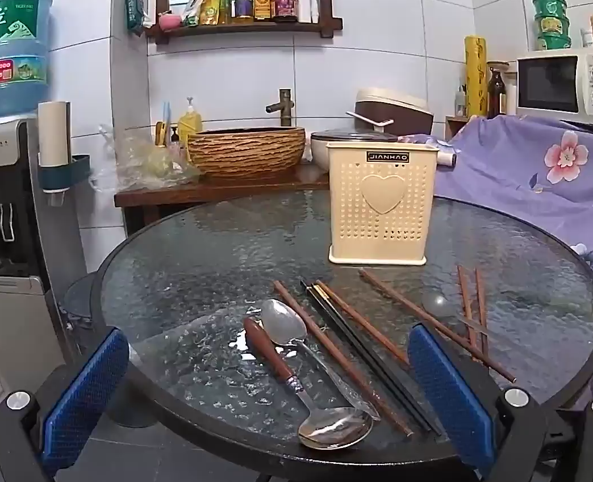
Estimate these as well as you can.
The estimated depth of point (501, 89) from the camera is 1.09 m.
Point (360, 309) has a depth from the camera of 0.36 m.
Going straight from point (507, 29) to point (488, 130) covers 0.52 m.
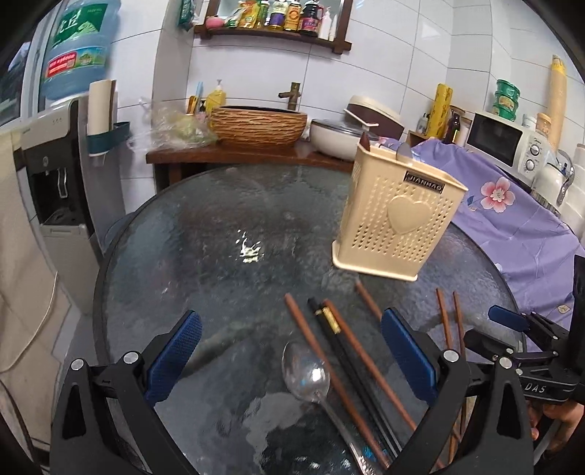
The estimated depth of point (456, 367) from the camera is 0.05 m.
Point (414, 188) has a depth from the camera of 0.22 m.
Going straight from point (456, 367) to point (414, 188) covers 0.21 m.
